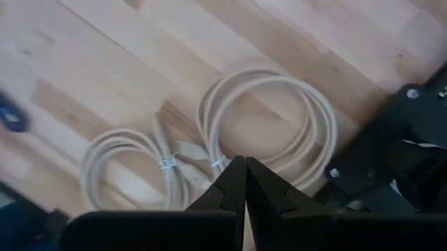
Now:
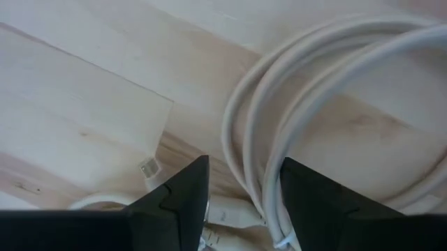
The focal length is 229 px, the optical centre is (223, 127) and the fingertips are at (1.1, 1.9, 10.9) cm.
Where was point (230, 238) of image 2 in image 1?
[188, 166]
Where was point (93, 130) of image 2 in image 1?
[126, 92]
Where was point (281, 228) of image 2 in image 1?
[216, 158]
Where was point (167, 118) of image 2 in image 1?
[168, 94]
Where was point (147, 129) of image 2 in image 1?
[158, 97]
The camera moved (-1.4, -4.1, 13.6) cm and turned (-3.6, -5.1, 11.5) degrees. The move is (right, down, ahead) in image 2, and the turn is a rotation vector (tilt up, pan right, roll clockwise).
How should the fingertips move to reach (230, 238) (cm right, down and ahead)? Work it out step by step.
Same point in image 1: (188, 166)
Lens distortion: small
With the camera's turn undone = (188, 166) rotated by (3.6, 5.1, -11.5) degrees = (216, 155)
Shift in y = 155 - 238 = -83 px
Pixels from centre = 155 - 127 = 28 px
Depth = (focal length * move down - pixels from centre * move ahead) / shift = (229 * (-4.1) - 28 * 13.6) / (-83) = (-938.9 - 380.8) / (-83) = -1319.7 / (-83) = 15.9 cm
Right of the camera = (x - centre x) * depth / focal length = (230 - 223) * 15.9 / 229 = 0.5 cm
Down from the camera = (y - centre y) * depth / focal length = (238 - 127) * 15.9 / 229 = 7.7 cm
From the fingertips = (right, down, depth) - fingertips = (0.5, 7.7, 15.9) - (1.1, 1.9, 10.9) = (-0.6, 5.8, 5.0) cm
Would the fingertips close on that exact spot? no
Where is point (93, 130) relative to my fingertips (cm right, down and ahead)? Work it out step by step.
Same point in image 1: (126, 92)
Lens distortion: small
With the camera's turn undone = (126, 92) rotated by (3.6, 5.1, -11.5) degrees = (142, 96)
Shift in x = 142 - 93 = 49 px
Pixels from centre = 142 - 223 = -81 px
Depth = (focal length * move right - pixels from centre * move ahead) / shift = (229 * (-1.4) - (-81) * 13.6) / 49 = (-320.6 - (-1101.6)) / 49 = 781 / 49 = 15.9 cm
Right of the camera = (x - centre x) * depth / focal length = (93 - 223) * 15.9 / 229 = -9.0 cm
Down from the camera = (y - centre y) * depth / focal length = (130 - 127) * 15.9 / 229 = 0.2 cm
From the fingertips = (right, down, depth) - fingertips = (-9.0, 0.2, 15.9) - (1.1, 1.9, 10.9) = (-10.1, -1.7, 5.0) cm
Would the fingertips close on that exact spot? no
